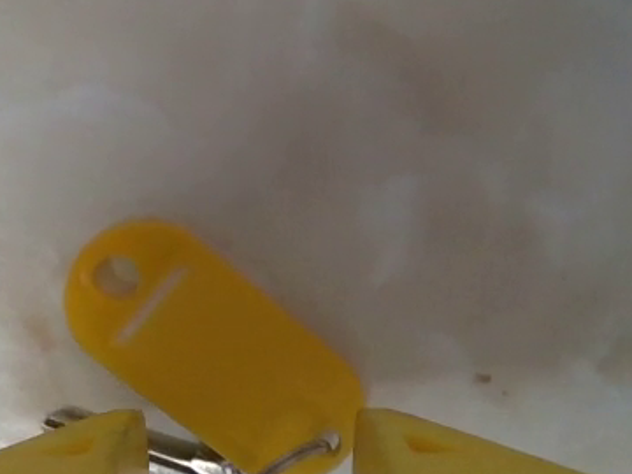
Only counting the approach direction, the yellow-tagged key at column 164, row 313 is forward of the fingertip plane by 11 millimetres.
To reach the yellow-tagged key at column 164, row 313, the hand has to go left.
